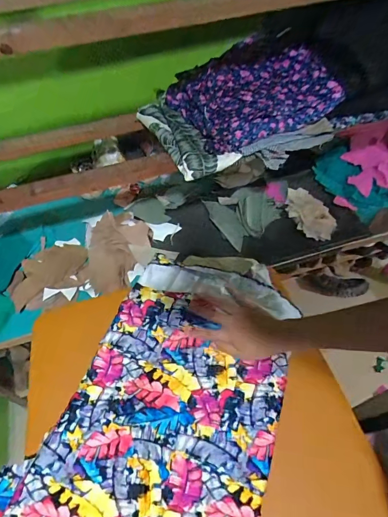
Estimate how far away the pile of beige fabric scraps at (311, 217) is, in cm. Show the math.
Opposite edges: (287, 188), (335, 230)
Physical span ≈ 15.6 cm
Apparent span = √((335 − 287)² + (230 − 188)²) = 64 px
Focal length ≈ 340 px
Distance from the camera = focal length × physical span / apparent span = 340 × 15.6 / 64 = 82.9 cm
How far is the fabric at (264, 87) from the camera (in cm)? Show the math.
Opposite edges: (191, 125), (318, 56)
Physical span ≈ 26.6 cm
Apparent span = √((318 − 191)² + (125 − 56)²) = 145 px
Distance from the camera = focal length × physical span / apparent span = 340 × 26.6 / 145 = 62.4 cm
